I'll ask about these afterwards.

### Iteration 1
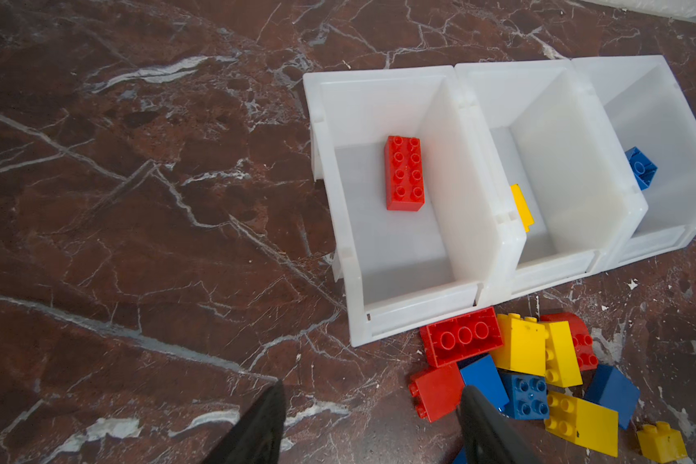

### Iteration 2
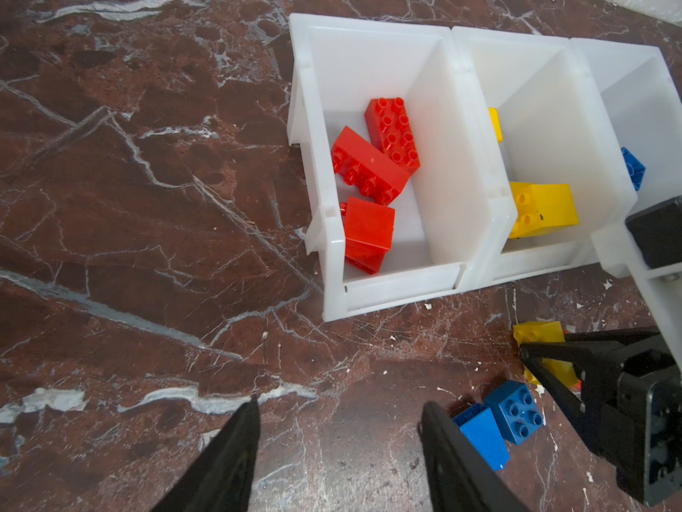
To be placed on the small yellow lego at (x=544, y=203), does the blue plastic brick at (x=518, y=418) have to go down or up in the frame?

up

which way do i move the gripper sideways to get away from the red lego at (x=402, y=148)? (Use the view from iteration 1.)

left

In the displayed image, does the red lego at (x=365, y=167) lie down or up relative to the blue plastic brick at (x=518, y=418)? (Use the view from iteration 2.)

up

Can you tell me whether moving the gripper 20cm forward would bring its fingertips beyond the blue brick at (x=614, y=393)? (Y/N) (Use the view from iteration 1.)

Y

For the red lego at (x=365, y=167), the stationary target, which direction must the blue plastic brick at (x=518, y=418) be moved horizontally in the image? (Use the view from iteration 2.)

left

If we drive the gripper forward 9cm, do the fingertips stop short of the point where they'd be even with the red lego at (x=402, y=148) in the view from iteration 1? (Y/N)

Y

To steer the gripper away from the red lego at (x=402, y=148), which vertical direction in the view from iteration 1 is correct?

down

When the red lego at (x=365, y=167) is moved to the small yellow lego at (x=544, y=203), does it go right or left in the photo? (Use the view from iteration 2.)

right

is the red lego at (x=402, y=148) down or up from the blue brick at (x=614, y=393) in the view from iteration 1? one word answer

up

